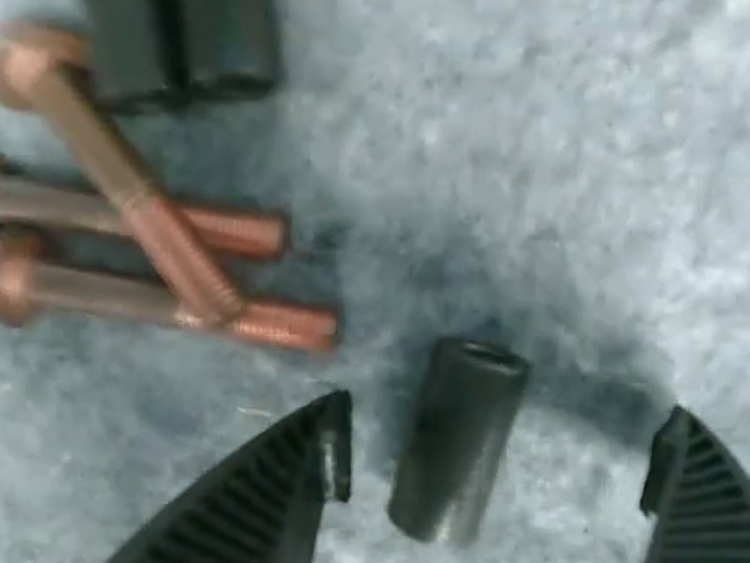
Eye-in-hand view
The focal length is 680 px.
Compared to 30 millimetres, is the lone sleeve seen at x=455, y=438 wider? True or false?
false
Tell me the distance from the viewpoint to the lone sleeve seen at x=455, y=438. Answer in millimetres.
It's roughly 116 millimetres from the lens.
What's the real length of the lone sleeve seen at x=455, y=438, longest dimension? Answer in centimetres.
Roughly 4 centimetres.
